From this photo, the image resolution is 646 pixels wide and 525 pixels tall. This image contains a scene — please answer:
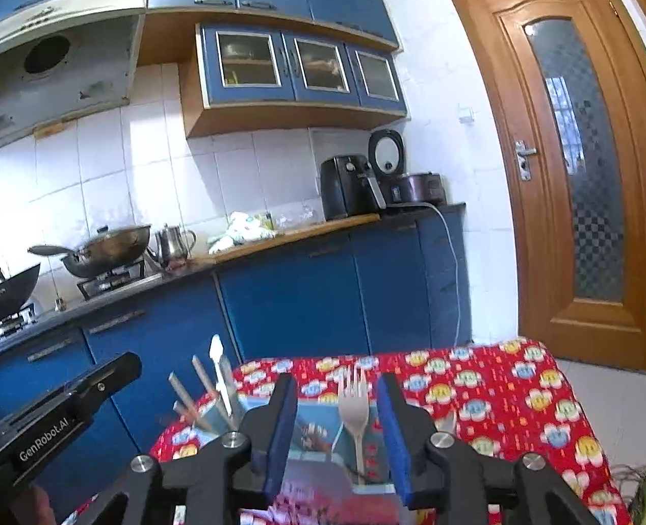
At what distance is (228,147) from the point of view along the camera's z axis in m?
1.303

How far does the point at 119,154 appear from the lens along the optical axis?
102.2cm

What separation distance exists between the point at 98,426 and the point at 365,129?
187.0 cm

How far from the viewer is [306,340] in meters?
0.941

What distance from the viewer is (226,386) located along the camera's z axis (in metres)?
0.275

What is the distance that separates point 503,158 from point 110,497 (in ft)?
5.100

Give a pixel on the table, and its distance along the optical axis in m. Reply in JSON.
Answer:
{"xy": [512, 407], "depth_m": 0.295}

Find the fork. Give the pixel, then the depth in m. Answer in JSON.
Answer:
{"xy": [354, 407], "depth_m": 0.231}

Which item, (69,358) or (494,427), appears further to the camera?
(69,358)

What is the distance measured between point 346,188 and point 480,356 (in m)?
0.985

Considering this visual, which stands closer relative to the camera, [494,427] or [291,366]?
[494,427]

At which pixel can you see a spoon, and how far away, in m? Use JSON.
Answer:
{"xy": [221, 371], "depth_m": 0.279}

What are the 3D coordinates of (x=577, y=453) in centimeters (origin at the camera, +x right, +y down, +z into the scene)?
(25.5, 18.0, 18.7)

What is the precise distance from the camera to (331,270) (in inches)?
39.31

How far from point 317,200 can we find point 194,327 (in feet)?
3.297

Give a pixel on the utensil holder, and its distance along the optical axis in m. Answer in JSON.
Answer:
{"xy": [329, 432], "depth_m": 0.247}

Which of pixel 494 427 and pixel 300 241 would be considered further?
pixel 300 241

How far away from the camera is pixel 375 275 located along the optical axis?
1.121 meters

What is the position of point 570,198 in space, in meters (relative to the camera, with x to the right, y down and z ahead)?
(1.035, -0.311, 1.001)

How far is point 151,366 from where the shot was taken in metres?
0.667

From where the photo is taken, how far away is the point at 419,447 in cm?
7.1
